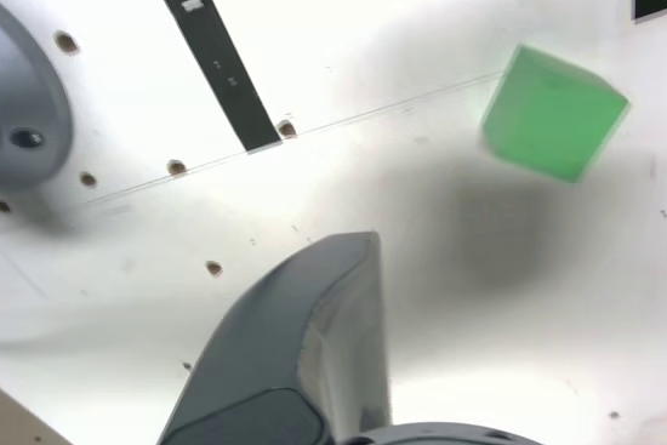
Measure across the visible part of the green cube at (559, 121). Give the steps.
Real span ≈ 5.5 cm
Opposite edges: (495, 92), (605, 142)
Span in pixels = √((605 − 495)² + (142 − 92)²) = 121 px
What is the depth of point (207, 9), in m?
0.203
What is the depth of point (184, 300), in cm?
30.9
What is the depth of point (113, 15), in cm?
20.4
